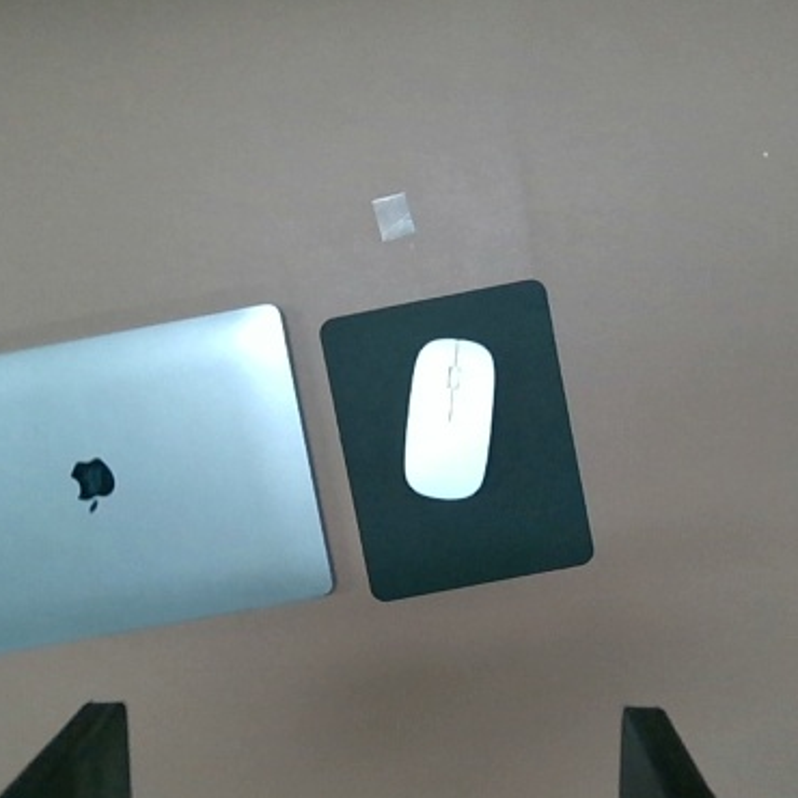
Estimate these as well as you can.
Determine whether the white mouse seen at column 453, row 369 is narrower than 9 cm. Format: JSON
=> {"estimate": true}
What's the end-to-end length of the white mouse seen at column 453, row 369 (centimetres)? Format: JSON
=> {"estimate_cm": 11.4}
